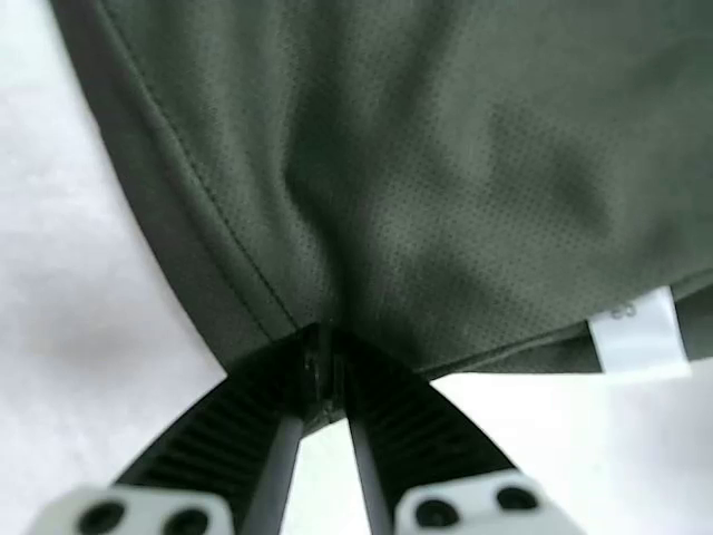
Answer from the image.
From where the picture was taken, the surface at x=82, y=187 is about 133 mm away.
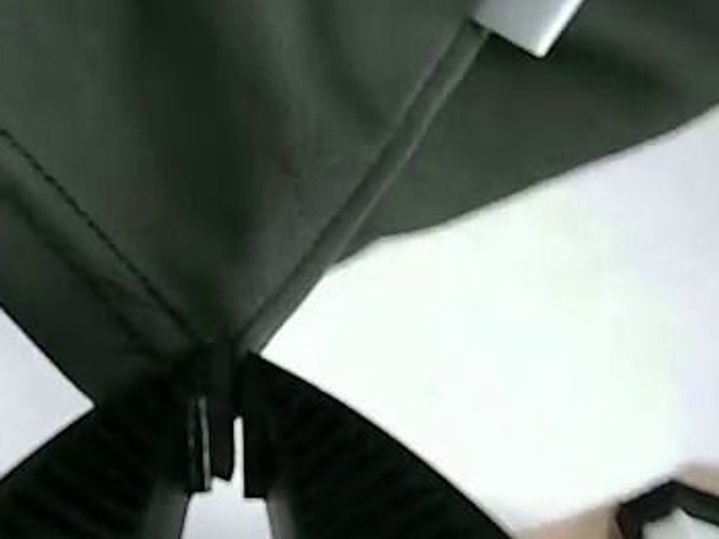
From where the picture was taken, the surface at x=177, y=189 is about 163 mm away.
